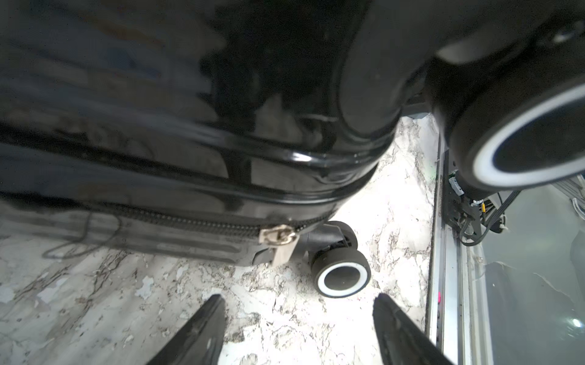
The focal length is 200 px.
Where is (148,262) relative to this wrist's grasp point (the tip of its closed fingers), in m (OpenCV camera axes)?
(-0.127, 0.013, 0.083)

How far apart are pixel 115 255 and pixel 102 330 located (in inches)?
2.00

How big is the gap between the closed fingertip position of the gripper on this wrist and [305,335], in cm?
13.0

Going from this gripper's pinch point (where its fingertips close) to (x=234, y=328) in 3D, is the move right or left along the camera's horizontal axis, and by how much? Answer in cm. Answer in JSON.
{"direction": "left", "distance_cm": 5.2}

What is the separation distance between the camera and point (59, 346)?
13.9cm

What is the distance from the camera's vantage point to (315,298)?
0.699 feet

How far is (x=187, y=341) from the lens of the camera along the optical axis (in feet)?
0.212

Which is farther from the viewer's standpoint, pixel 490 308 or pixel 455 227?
pixel 455 227

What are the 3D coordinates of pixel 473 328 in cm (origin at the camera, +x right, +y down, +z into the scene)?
(23.3, 17.5, 26.5)

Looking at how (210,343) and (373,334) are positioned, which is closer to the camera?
(210,343)

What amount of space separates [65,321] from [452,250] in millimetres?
447

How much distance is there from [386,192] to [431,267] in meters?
0.117

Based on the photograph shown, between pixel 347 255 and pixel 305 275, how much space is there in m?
0.067

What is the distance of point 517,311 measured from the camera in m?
0.306

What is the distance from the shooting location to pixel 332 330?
0.204 m

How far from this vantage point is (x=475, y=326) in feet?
0.876

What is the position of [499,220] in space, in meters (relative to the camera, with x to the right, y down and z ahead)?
(0.390, 0.063, 0.389)

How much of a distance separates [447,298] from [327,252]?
0.218m

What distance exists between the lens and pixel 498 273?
332mm

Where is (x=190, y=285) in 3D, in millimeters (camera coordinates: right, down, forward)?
(-92, 83, 181)

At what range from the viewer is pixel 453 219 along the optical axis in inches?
13.60

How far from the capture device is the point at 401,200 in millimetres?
335

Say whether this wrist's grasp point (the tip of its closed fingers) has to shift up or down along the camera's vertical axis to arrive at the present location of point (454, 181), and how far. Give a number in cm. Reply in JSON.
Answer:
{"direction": "up", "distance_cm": 5.8}

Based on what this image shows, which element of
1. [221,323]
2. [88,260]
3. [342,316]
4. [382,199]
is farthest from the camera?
[382,199]

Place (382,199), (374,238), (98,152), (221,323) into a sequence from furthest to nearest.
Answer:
1. (382,199)
2. (374,238)
3. (221,323)
4. (98,152)

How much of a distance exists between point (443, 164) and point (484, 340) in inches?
11.50

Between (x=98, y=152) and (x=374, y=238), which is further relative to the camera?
(x=374, y=238)
